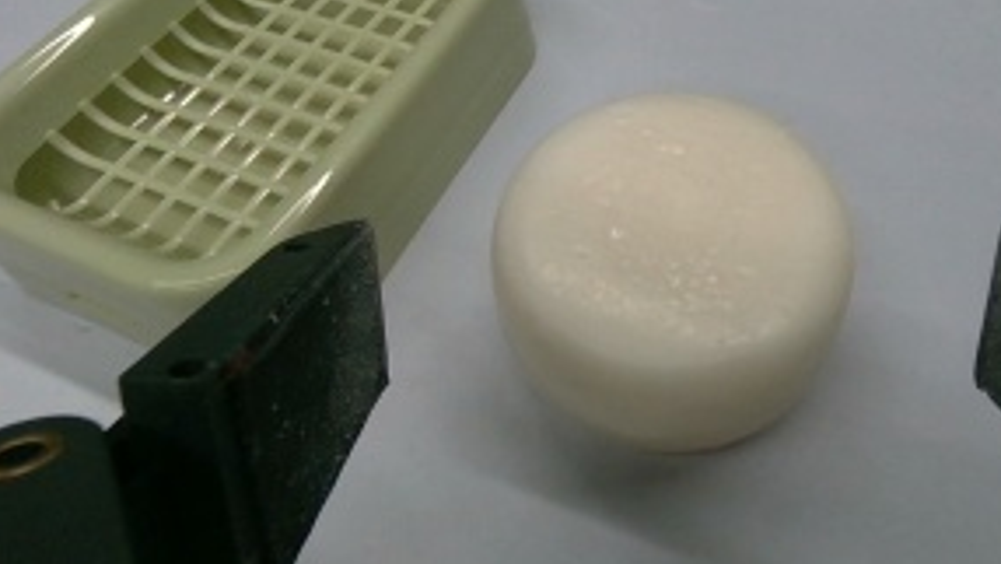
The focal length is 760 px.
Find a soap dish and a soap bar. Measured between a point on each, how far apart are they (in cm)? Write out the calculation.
Soap dish: at (236, 103), depth: about 18.0 cm
Soap bar: at (673, 267), depth: about 12.7 cm
Offset in the image plane: about 10.6 cm
Depth offset = 18.0 - 12.7 = 5.3 cm
Straight-line distance = sqrt(offset in the image plane^2 + depth offset^2) = sqrt(10.6^2 + 5.3^2) = 11.9 cm
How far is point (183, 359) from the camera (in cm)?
6.5
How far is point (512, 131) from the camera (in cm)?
19.3
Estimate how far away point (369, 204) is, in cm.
15.5
